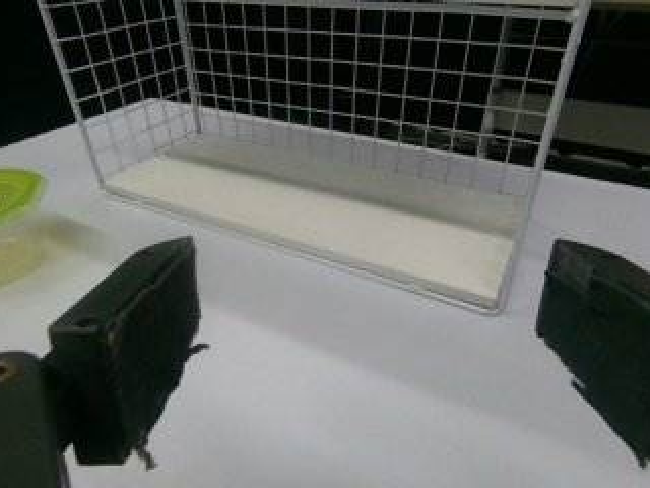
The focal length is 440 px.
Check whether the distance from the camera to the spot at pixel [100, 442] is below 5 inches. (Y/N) Y.
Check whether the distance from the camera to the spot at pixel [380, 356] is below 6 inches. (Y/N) N.
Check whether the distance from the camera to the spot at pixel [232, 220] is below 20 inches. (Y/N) Y.
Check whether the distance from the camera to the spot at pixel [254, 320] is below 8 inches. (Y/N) N.
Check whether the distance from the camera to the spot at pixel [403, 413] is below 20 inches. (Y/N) Y.
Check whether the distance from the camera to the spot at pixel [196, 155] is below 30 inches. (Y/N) Y.
